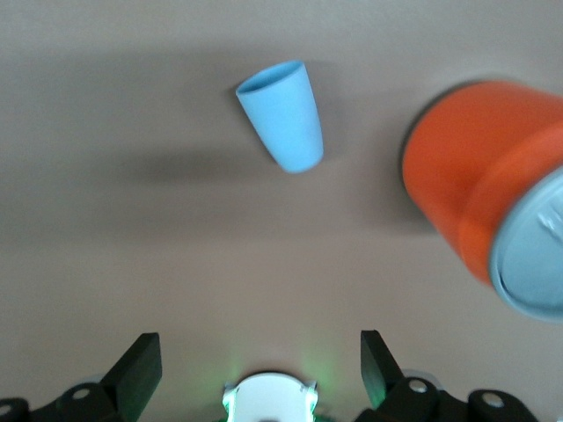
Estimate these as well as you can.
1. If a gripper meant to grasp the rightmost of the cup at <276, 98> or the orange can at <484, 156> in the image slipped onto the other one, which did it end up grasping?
the cup
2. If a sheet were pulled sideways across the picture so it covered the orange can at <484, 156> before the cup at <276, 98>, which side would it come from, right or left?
right
